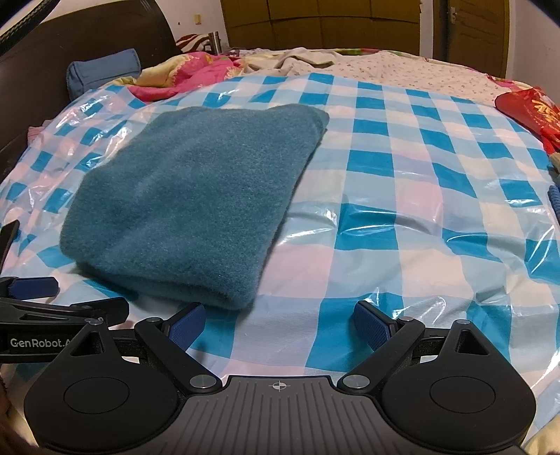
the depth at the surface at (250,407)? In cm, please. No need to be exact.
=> It's roughly 5 cm from the lens.
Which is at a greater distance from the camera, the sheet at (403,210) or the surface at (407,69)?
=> That's the surface at (407,69).
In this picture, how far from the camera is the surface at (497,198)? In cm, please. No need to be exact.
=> That's 24 cm.
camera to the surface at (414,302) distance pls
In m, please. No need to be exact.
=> It's roughly 0.15 m from the lens.
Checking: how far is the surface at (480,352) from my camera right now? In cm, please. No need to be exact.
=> Looks like 6 cm.
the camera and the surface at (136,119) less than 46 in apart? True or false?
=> true
